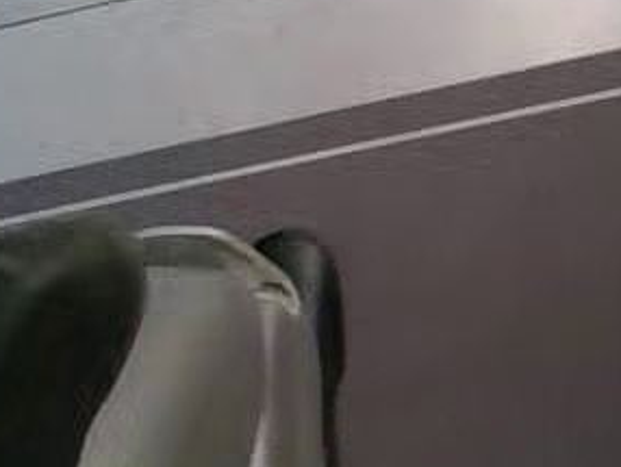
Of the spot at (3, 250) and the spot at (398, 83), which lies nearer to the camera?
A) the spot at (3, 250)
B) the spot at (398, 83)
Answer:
A
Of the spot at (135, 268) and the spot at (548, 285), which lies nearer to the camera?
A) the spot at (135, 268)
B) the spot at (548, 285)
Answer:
A
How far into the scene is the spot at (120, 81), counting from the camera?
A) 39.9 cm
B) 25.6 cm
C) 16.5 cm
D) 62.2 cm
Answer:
D
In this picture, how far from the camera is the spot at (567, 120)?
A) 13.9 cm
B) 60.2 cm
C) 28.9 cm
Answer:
B
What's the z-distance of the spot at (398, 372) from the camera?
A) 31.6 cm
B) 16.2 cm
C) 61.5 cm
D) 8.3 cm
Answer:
C
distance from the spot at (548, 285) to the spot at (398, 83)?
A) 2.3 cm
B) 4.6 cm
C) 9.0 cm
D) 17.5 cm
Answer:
D
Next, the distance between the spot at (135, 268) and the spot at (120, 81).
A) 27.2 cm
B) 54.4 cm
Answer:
B
